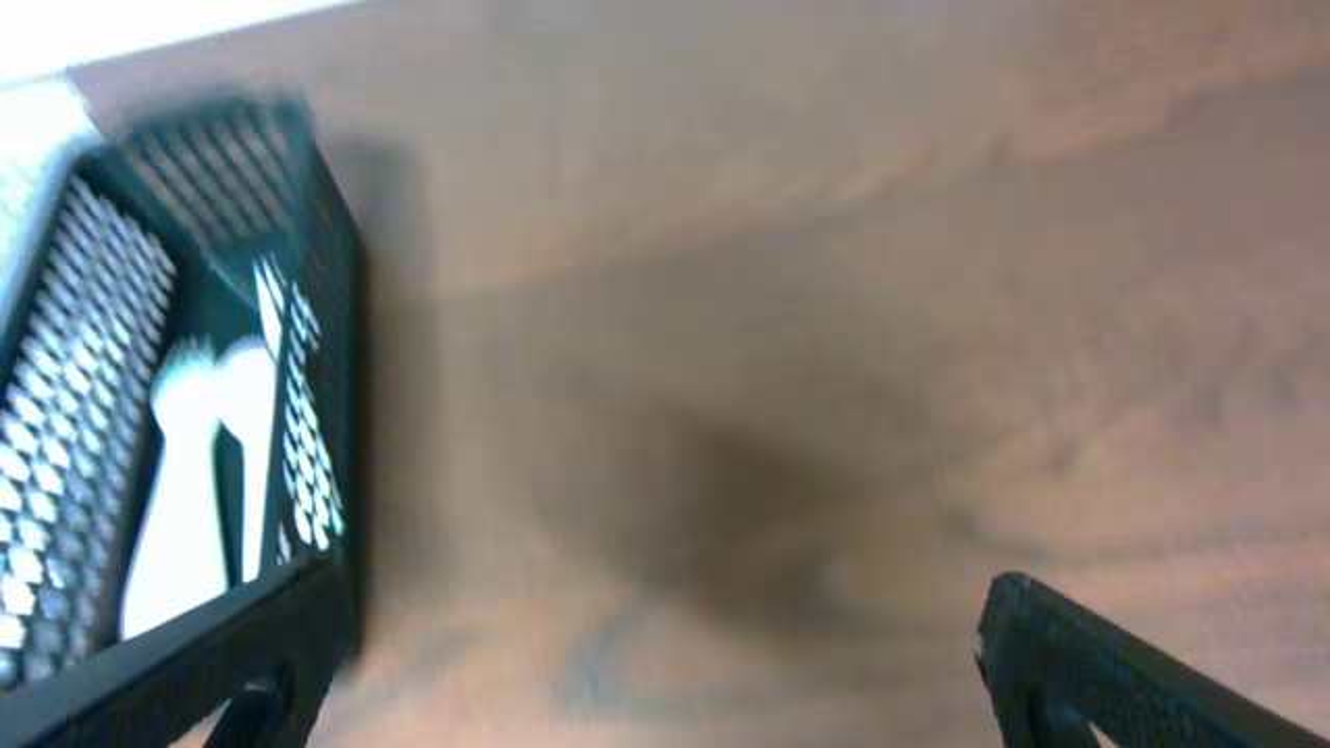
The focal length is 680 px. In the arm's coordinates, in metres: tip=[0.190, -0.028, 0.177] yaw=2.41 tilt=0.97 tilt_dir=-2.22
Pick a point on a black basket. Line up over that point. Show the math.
Black basket: at (210, 190)
Where the gripper would land: (718, 713)
Offset right in the picture ~ -0.267 m
Offset up in the picture ~ 0.251 m
Picture right, in the arm's axes = (cos(yaw), sin(yaw)) = (cos(2.41), sin(2.41)) = (-0.744, 0.668)
Picture up, in the arm's axes = (-sin(yaw), cos(yaw)) = (-0.668, -0.744)
Move = offset right * picture right + offset up * picture up = -0.267 * (-0.744, 0.668) + 0.251 * (-0.668, -0.744) = (0.031, -0.365) m
Goal = tip + move = (0.190, -0.028) + (0.031, -0.365) = (0.221, -0.393) m
Length of the move = sqrt(0.031**2 + (-0.365)**2) = 0.366 m
Lined up already (within 0.02 m)? 0.366 >= 0.02, so no
